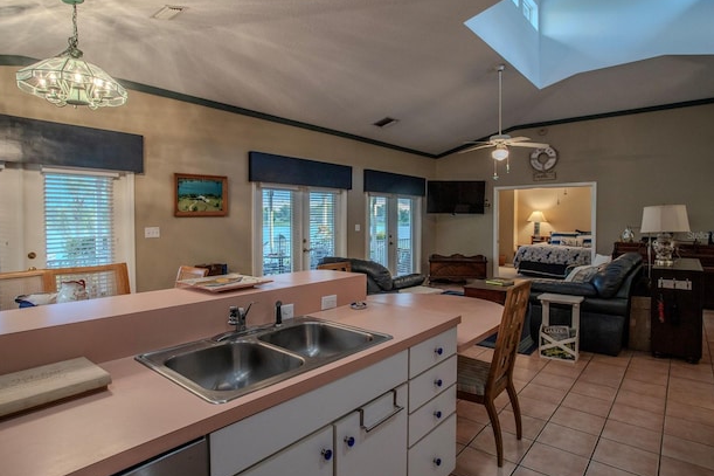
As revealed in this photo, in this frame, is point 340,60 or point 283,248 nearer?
point 340,60

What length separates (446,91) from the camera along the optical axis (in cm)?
535

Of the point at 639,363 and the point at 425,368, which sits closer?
the point at 425,368

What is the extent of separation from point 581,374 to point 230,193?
164 inches

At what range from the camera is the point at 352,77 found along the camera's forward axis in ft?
14.9

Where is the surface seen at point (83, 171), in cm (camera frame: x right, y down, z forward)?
(-259, -63, 372)

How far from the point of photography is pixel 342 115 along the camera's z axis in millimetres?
5603

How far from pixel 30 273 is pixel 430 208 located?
6900mm

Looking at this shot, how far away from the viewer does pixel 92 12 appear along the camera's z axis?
278 cm

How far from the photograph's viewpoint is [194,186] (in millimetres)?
4444

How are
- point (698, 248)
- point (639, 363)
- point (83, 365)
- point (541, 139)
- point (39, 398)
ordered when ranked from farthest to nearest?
point (541, 139) > point (698, 248) > point (639, 363) > point (83, 365) > point (39, 398)

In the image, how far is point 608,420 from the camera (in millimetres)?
2739

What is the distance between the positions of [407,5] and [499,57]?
178cm

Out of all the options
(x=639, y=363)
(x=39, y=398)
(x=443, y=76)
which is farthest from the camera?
(x=443, y=76)

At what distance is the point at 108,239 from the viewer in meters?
3.91

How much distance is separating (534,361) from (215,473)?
11.6 ft

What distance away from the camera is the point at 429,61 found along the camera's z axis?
4379 mm

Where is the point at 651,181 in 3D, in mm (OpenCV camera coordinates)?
(4821, -921, 6461)

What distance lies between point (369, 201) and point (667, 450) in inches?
209

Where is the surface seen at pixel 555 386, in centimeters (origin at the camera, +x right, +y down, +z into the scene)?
(164, 123, 328)

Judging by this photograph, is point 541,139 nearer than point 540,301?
No

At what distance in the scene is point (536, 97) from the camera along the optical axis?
6.12 m

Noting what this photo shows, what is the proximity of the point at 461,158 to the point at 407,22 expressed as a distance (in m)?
5.08
